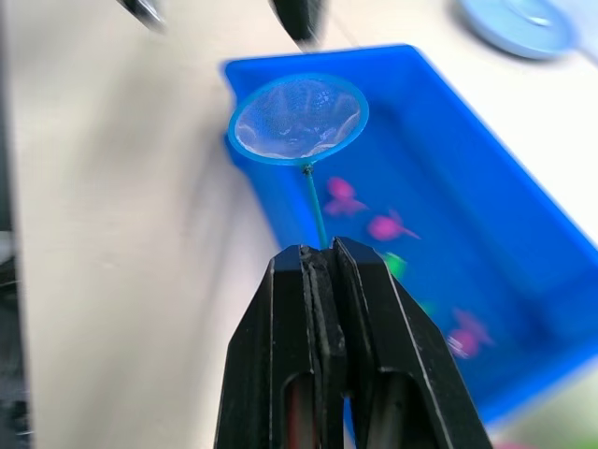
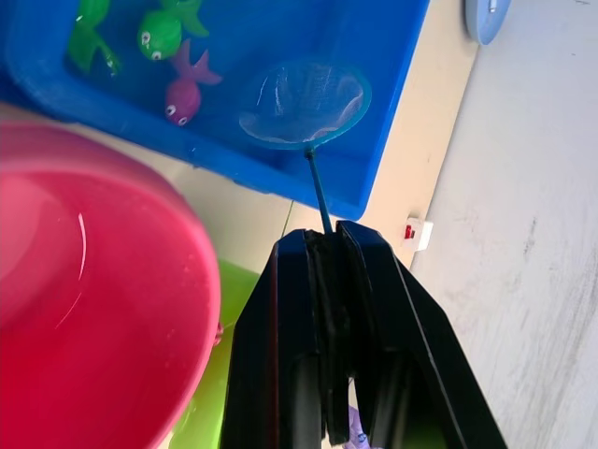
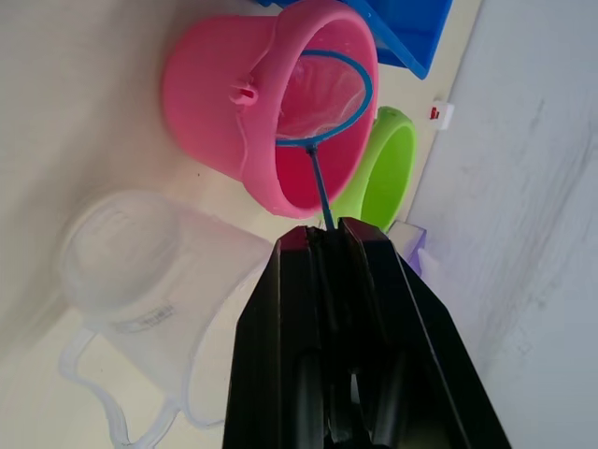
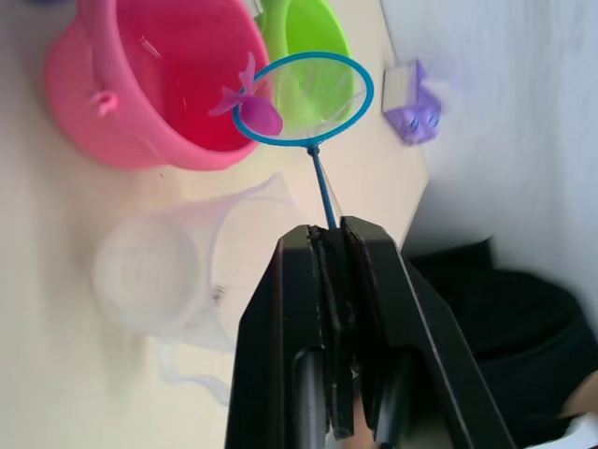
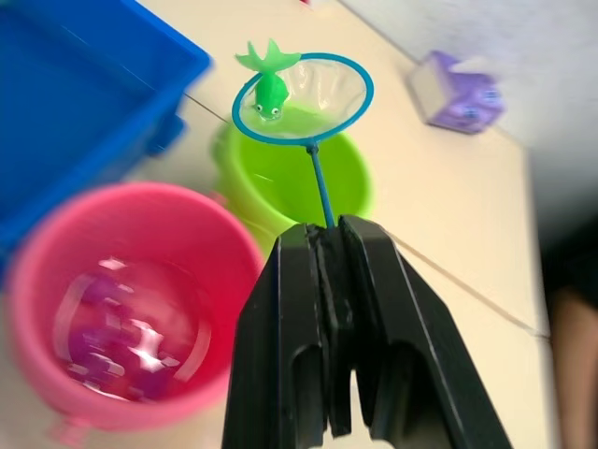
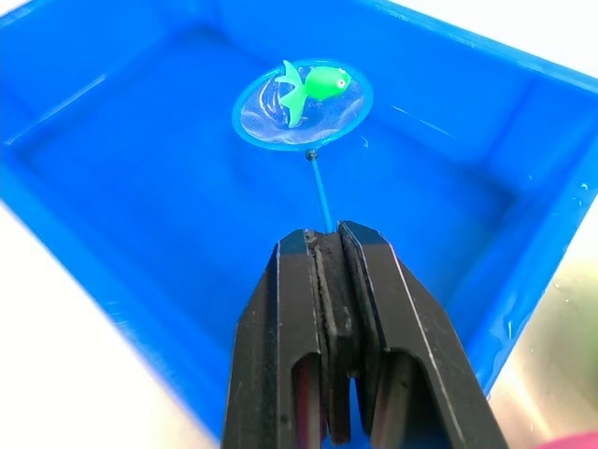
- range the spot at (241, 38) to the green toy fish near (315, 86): 0.128 metres
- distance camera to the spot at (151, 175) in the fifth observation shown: 0.291 metres
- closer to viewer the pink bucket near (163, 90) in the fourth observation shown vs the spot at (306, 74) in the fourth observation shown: The spot at (306, 74) in the fourth observation shown
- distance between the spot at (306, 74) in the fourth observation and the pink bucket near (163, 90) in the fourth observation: 0.113 metres
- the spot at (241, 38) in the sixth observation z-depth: 0.288 metres
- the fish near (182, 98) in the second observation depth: 0.182 metres
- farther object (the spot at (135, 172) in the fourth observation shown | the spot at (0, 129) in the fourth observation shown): The spot at (135, 172) in the fourth observation shown
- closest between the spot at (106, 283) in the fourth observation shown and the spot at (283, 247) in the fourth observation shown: The spot at (283, 247) in the fourth observation shown
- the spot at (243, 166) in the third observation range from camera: 0.180 metres
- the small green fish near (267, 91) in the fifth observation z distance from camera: 0.212 metres
